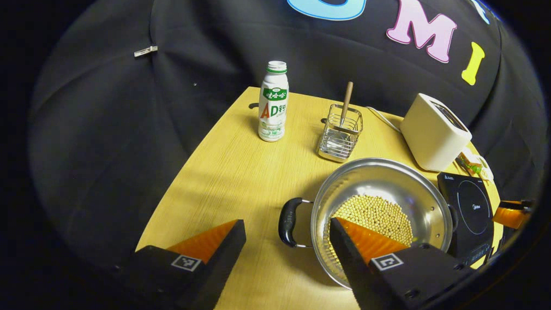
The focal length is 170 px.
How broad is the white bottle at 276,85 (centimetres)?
5.7 centimetres

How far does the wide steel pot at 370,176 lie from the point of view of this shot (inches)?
11.9 inches

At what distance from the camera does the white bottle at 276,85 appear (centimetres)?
32.3 centimetres

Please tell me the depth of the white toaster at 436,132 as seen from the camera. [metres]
0.334 metres

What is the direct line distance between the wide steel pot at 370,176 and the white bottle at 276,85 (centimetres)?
27.1 centimetres

